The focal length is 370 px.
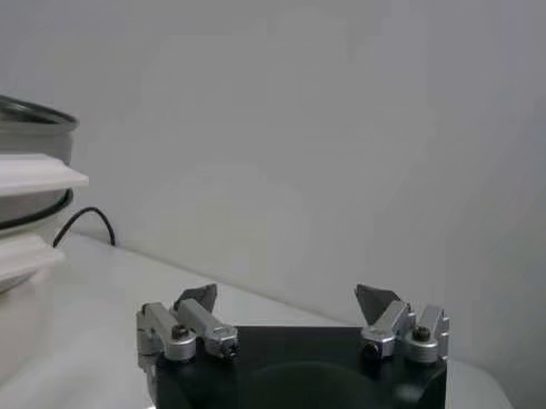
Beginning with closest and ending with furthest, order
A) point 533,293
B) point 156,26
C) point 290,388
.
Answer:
1. point 290,388
2. point 533,293
3. point 156,26

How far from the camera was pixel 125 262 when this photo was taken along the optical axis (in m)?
0.570

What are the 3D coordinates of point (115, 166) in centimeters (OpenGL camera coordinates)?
(-25.9, 6.3, -60.1)

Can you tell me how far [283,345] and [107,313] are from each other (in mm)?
348

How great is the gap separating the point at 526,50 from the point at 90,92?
61.3 centimetres

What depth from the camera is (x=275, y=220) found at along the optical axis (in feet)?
1.777

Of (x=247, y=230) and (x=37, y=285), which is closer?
(x=37, y=285)

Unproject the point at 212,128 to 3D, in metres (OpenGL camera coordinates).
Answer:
(-0.089, 0.113, -0.548)

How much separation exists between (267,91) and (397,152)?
19.6 cm

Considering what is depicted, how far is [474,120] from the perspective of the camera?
45.2 cm

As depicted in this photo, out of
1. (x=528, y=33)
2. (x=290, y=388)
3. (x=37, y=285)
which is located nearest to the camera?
(x=290, y=388)

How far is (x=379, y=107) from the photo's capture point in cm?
47.9

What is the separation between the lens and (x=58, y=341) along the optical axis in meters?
0.367

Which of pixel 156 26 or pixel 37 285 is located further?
pixel 156 26

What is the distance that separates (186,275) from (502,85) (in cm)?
49.9

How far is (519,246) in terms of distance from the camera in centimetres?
46.1

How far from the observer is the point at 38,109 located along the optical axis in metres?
0.393

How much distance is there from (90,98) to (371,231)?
1.606 ft

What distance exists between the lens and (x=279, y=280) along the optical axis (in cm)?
55.5

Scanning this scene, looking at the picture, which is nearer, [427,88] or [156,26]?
[427,88]

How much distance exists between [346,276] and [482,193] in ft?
0.676

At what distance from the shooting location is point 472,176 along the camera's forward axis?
1.518 ft

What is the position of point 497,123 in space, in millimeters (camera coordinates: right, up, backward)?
(272, 97, -446)
